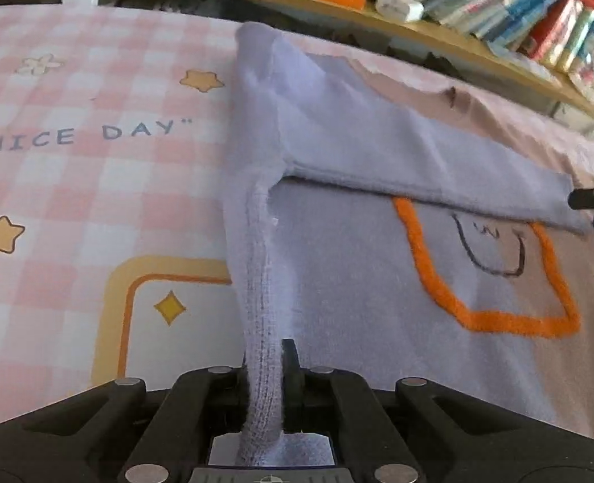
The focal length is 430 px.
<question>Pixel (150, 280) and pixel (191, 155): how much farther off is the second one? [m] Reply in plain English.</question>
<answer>Something like 0.06 m.</answer>
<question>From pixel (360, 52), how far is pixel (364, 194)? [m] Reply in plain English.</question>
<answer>roughly 0.27 m</answer>
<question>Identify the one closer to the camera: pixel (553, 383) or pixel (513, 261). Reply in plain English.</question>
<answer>Going with pixel (553, 383).</answer>
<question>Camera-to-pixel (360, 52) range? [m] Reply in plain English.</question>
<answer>Roughly 0.44 m.</answer>
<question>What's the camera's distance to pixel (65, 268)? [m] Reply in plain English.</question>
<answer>0.17 m or so.</answer>
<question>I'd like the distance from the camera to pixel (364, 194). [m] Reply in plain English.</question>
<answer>Roughly 0.25 m.</answer>
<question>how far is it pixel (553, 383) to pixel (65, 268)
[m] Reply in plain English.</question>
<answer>Looks like 0.26 m.</answer>
